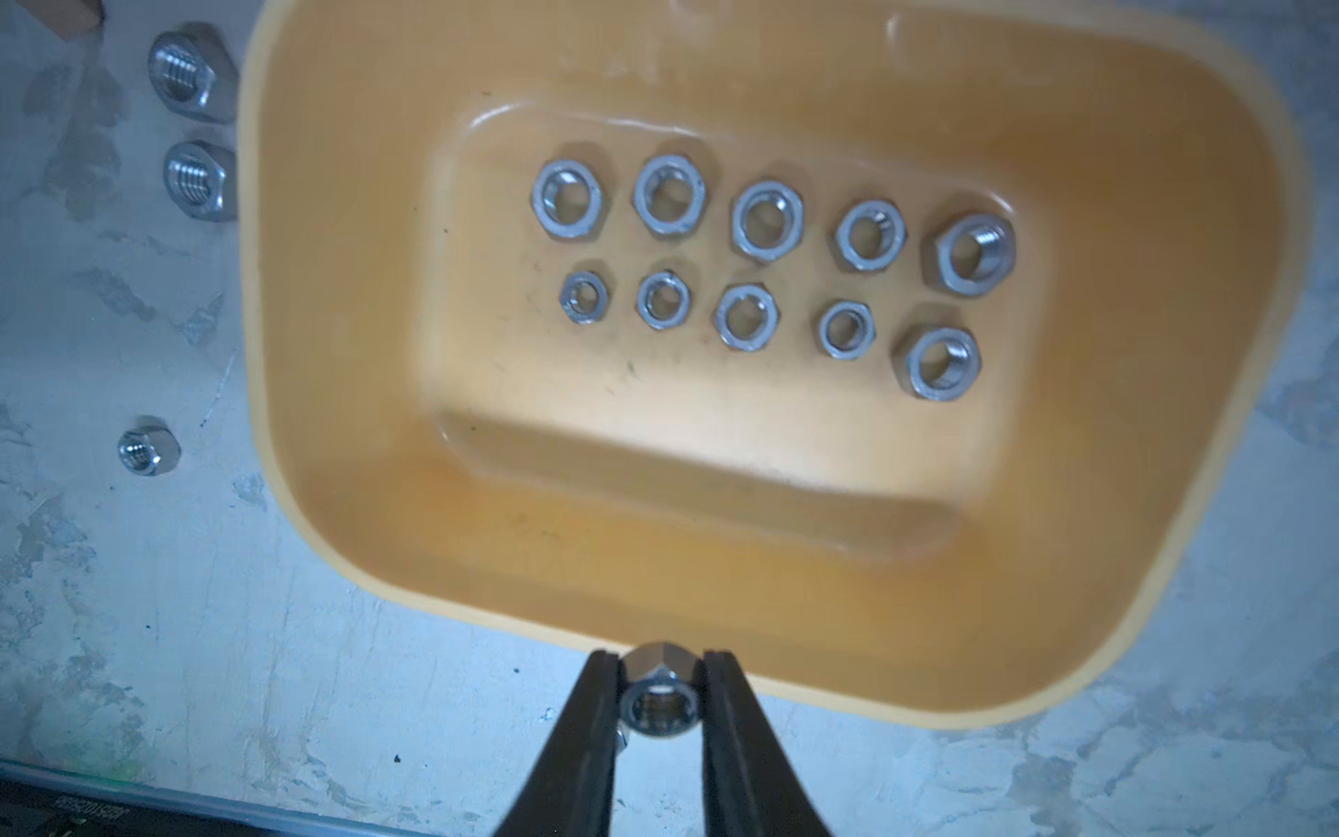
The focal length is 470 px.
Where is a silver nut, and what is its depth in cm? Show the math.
Location: (983, 231)
Edge pixels: (923, 254), (1015, 254)
Apparent size = 1015 - 923 = 92 px
Real size: about 3.0 cm
Distance = focal length * real size / apparent size = 470 * 3.0 / 92 = 15.3 cm
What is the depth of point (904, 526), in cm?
19.0
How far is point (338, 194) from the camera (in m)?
0.150
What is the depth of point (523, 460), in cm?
19.9
